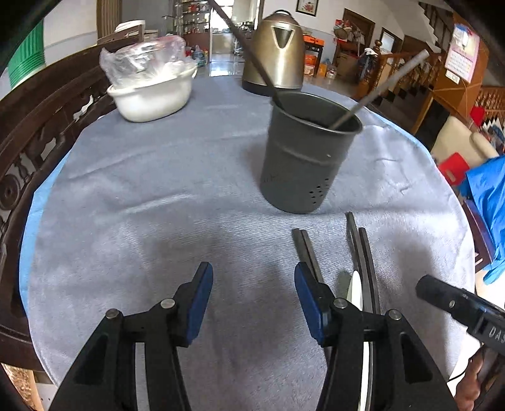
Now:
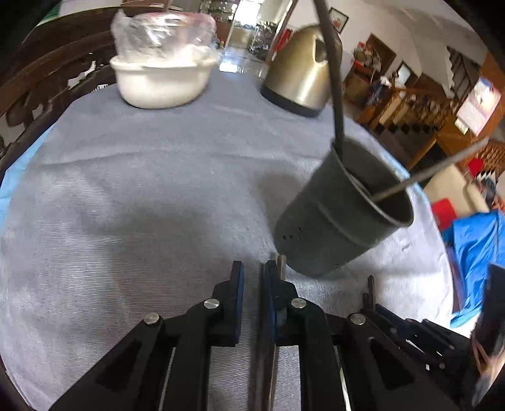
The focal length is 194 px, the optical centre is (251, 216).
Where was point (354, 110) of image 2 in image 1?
[348, 87]
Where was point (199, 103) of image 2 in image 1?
[189, 107]
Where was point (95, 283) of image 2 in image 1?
[121, 246]
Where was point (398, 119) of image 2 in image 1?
[393, 86]
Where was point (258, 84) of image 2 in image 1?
[238, 80]
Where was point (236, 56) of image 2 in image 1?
[223, 61]
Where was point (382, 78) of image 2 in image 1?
[366, 49]
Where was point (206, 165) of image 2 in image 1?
[201, 149]
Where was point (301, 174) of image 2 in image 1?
hidden
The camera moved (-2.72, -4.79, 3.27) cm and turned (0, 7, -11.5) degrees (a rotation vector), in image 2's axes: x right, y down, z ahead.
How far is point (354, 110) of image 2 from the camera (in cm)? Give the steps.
In image 1: (348, 87)
Lens distortion: too large to triangulate
Depth ≈ 319.8 cm
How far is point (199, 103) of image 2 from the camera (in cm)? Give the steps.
In image 1: (189, 107)
Lens distortion: too large to triangulate
Depth ≈ 26.9 cm
